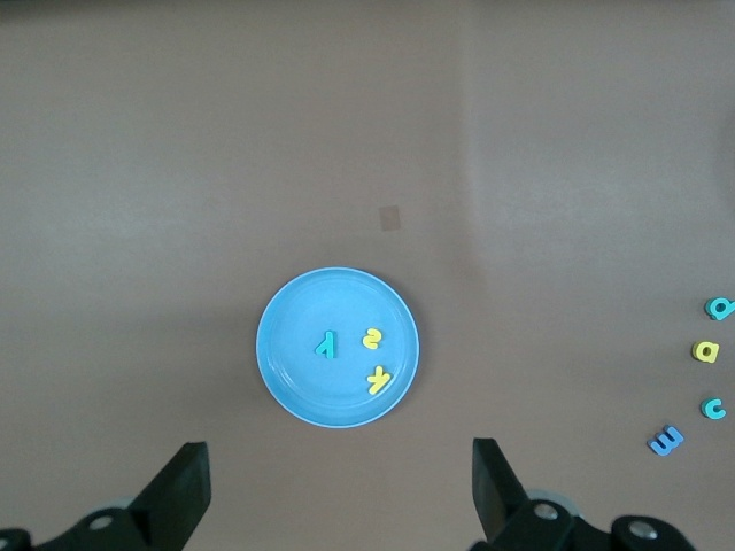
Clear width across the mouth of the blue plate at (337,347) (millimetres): 188 mm
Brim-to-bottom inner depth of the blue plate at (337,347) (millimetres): 17 mm
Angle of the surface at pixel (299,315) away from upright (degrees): 81°
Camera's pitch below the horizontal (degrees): 85°
